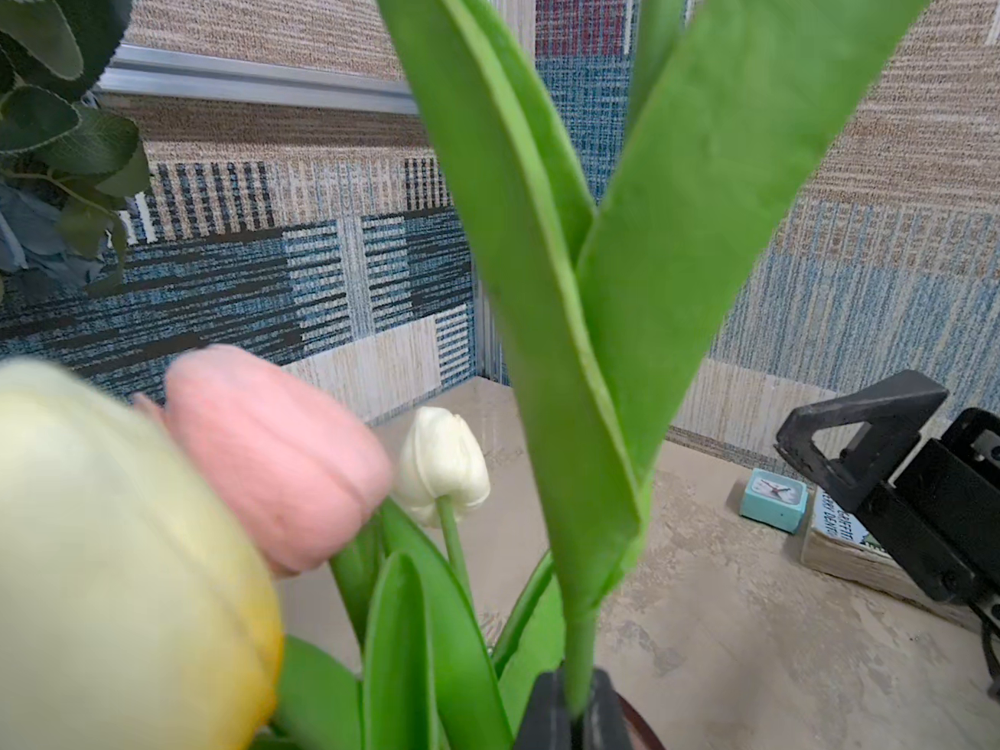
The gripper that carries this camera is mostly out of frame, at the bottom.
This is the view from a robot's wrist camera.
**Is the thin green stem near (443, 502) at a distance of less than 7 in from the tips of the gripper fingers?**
yes

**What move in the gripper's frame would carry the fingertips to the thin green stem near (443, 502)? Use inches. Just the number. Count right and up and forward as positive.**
-1.7, -1.0, 3.6

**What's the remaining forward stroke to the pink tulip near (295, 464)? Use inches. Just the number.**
0.6

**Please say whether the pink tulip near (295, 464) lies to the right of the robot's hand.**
no

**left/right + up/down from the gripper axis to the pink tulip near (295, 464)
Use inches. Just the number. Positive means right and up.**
-1.8, 1.5

